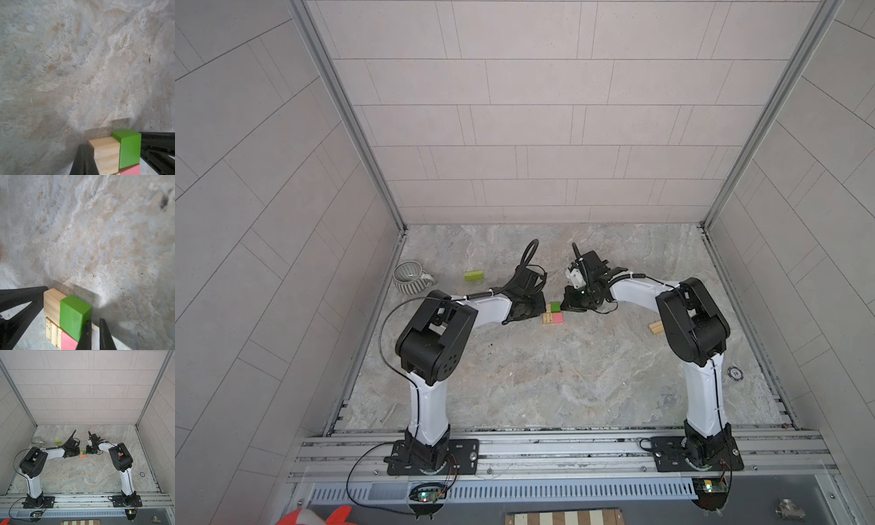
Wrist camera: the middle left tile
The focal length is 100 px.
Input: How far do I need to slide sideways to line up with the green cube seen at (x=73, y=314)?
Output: left: 1.9 centimetres
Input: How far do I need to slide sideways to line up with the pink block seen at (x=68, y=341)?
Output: left: 2.7 centimetres
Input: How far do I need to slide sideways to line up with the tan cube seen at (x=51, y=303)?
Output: left: 4.7 centimetres
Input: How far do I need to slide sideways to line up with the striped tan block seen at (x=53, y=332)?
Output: left: 4.9 centimetres
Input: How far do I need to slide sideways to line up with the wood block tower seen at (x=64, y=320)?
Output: left: 3.0 centimetres
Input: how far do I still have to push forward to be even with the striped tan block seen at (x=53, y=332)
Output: 1.2 centimetres
